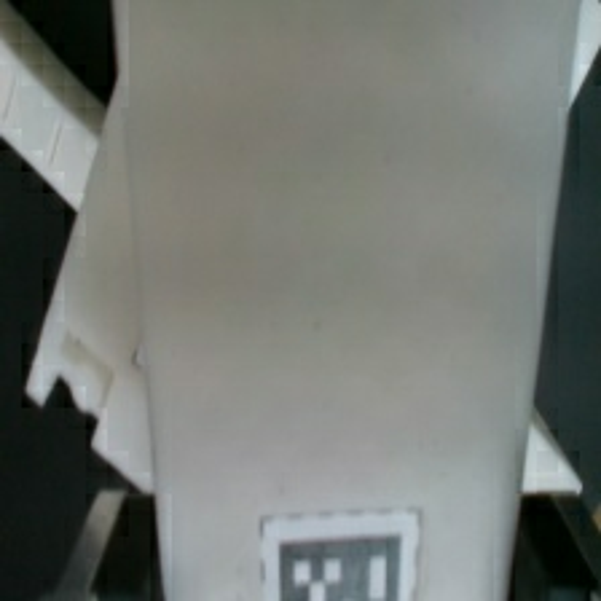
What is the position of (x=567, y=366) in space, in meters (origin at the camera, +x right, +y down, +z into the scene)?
(0.163, 0.025, 0.264)

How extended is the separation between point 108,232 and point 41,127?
4.78 inches

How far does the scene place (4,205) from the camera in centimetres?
21.2

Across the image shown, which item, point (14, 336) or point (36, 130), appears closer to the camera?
point (36, 130)

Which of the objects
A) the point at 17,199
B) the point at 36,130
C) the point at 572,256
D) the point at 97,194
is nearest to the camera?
the point at 97,194

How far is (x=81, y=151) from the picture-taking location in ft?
0.604

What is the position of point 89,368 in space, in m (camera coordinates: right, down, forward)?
(-0.048, 0.009, 0.095)

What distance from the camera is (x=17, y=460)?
242mm

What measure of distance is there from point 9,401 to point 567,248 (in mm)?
319

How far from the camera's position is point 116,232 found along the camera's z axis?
3.50 inches

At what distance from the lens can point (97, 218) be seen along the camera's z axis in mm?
88

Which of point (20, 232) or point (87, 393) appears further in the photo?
point (20, 232)

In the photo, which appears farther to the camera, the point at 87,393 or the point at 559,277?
the point at 559,277

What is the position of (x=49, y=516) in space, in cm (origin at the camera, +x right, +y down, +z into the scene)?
(-15.1, 7.4, 25.2)

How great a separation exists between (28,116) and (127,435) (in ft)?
0.422

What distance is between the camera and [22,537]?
25.3 cm

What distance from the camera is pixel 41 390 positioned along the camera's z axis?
94 mm

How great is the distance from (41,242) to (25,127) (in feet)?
0.155

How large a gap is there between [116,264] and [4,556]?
0.236 m

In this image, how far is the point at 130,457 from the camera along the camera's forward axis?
9.8cm

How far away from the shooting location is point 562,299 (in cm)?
25.3

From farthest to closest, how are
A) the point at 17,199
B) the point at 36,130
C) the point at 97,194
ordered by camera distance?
1. the point at 17,199
2. the point at 36,130
3. the point at 97,194

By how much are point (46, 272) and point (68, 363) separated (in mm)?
152
